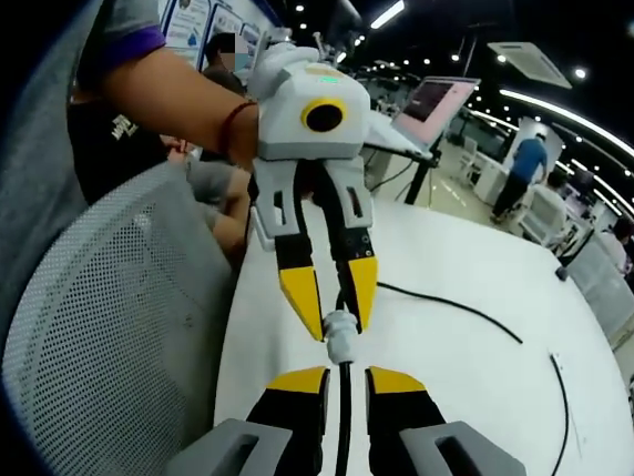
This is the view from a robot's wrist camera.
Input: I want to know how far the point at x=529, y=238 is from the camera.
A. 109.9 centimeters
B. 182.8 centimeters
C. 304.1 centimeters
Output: B
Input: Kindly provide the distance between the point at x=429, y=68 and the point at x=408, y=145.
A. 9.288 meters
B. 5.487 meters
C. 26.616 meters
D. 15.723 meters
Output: B
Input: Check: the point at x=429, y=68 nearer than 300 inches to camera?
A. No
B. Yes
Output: B
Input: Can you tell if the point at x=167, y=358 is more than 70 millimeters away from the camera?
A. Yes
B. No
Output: A
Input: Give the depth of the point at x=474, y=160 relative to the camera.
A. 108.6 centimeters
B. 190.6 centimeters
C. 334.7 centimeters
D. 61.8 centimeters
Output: C
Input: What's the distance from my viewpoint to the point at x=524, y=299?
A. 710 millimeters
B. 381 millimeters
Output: B
